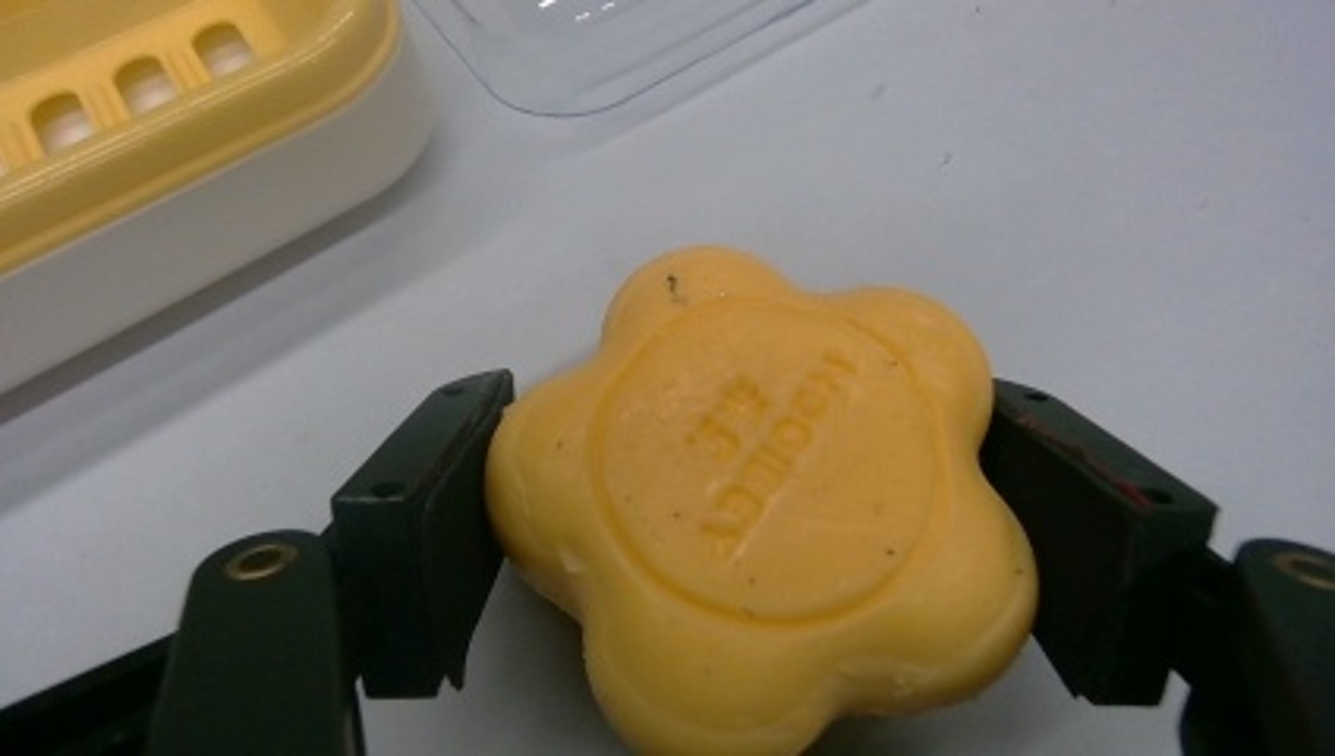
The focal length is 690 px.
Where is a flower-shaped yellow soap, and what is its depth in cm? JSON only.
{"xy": [747, 511], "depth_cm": 6.6}
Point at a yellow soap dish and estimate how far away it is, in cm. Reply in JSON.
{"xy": [215, 118], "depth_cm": 10.2}
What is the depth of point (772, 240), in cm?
13.0
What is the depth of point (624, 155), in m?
0.14
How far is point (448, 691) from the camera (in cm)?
9.9
